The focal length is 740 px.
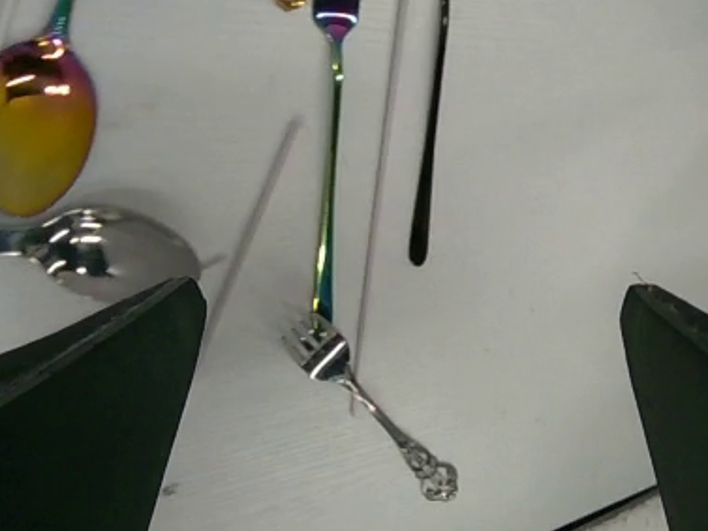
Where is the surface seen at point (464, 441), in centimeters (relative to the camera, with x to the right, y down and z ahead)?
(7.2, 11.4, 47.8)

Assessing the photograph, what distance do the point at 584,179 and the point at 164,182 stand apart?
254 mm

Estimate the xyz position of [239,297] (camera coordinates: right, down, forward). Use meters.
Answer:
(-0.054, 0.015, 0.367)

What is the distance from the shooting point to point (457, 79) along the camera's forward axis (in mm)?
377

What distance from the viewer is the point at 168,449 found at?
0.451ft

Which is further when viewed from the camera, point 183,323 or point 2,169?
point 2,169

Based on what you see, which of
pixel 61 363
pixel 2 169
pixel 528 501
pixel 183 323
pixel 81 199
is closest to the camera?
pixel 61 363

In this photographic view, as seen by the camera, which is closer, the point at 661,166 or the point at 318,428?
the point at 318,428

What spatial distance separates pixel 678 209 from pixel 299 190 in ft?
0.954

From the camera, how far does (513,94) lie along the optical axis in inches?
15.64

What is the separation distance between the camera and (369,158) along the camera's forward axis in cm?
37.1

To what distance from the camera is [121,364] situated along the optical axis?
119mm

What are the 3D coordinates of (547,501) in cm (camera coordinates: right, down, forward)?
(14.4, 17.5, 54.2)

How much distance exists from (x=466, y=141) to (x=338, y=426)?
0.575ft

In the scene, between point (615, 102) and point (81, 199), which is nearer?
point (81, 199)

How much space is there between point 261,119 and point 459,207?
127 millimetres

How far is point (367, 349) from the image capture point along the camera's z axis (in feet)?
1.359

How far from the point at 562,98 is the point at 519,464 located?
25.6cm

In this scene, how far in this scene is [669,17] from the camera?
43.0 centimetres

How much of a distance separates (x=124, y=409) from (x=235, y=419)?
0.278 metres

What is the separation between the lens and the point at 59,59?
0.283 metres

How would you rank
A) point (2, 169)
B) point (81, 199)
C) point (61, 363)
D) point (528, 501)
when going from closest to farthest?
1. point (61, 363)
2. point (2, 169)
3. point (81, 199)
4. point (528, 501)

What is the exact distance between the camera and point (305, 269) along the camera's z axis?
0.377 m
